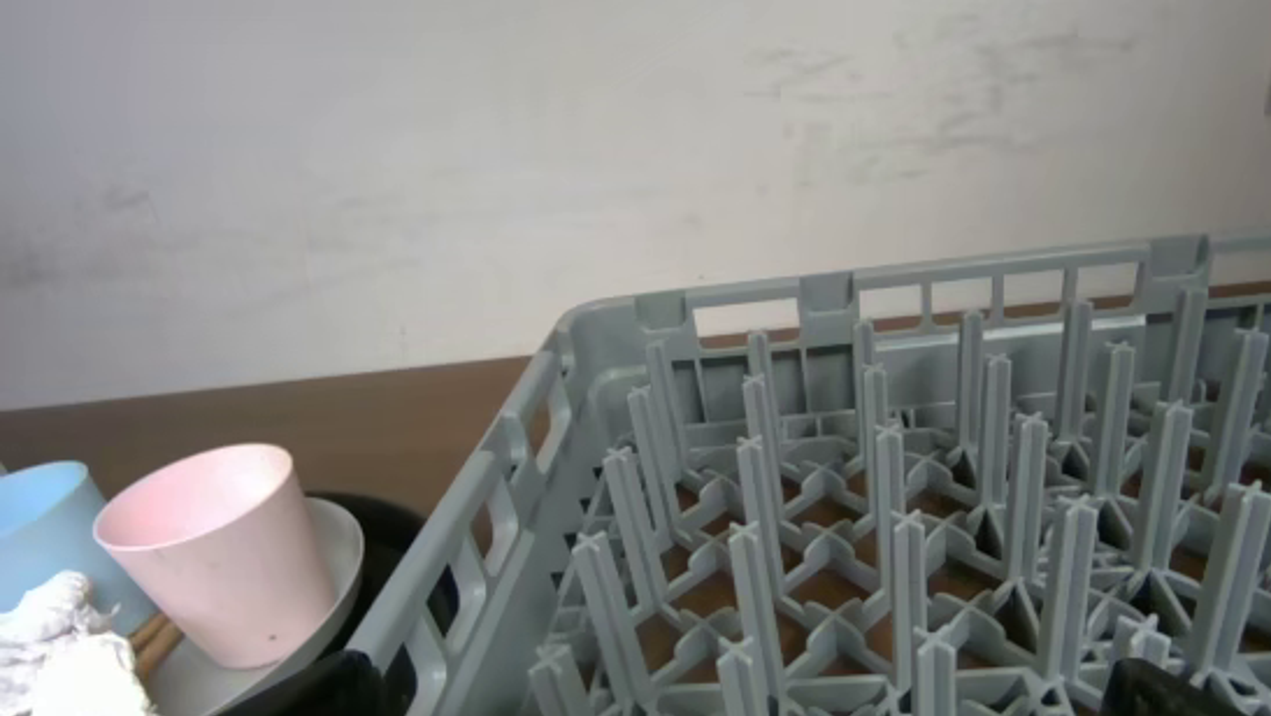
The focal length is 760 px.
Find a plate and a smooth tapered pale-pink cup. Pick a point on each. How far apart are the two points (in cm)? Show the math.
Plate: at (194, 686), depth ~ 34.4 cm
Smooth tapered pale-pink cup: at (261, 607), depth ~ 33.1 cm
Gap in the image plane ~ 5.6 cm
Depth gap = 34.4 - 33.1 = 1.3 cm
Total distance = sqrt(gap in the image plane**2 + depth gap**2) = sqrt(5.6**2 + 1.3**2) = 5.7 cm
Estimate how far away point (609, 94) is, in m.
0.544
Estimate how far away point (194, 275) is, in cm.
62.8
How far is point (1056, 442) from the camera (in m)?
0.397
